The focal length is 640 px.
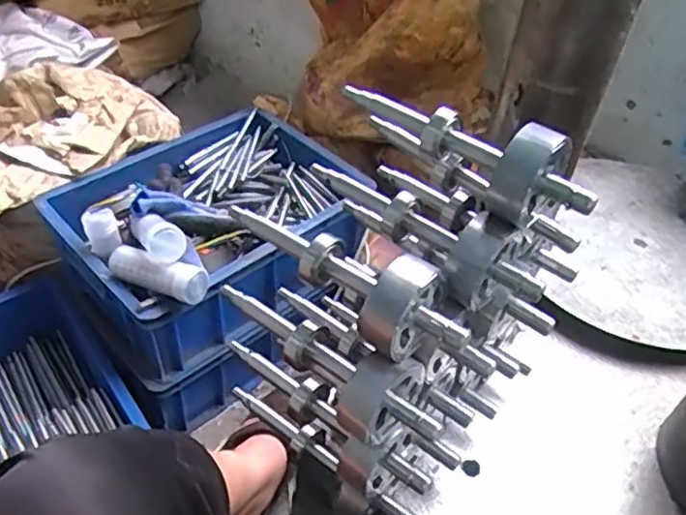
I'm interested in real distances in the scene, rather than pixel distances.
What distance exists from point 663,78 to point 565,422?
26.08 inches

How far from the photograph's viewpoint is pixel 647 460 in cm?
48.3

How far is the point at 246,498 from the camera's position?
0.773 metres

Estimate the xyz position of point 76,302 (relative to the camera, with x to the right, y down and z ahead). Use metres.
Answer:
(-0.408, 0.069, 0.977)

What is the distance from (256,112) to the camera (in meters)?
1.096

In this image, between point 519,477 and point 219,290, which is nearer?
point 519,477

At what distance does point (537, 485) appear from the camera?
0.467m

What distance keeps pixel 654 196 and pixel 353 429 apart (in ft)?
1.668

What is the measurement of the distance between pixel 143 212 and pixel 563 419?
1.863 ft

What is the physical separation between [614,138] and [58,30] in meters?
1.201

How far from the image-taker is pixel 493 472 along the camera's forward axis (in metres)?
0.469

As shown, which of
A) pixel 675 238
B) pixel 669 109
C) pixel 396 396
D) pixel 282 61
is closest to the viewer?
pixel 396 396

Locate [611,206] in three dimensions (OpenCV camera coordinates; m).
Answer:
(0.277, -0.053, 0.660)

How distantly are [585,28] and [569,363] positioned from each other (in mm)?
289

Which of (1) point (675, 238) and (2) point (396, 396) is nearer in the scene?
(2) point (396, 396)

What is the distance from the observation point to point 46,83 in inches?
43.31

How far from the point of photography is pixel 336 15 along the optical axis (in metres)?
1.179

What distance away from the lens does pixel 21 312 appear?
954mm

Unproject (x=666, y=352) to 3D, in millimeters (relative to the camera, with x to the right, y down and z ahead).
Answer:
(271, 80, 535)

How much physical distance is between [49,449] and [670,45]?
933 mm

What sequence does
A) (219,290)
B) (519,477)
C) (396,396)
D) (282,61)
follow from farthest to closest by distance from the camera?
(282,61) > (219,290) > (519,477) > (396,396)

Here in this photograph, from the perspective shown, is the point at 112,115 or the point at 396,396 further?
the point at 112,115

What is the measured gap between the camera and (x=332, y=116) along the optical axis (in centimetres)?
112.2
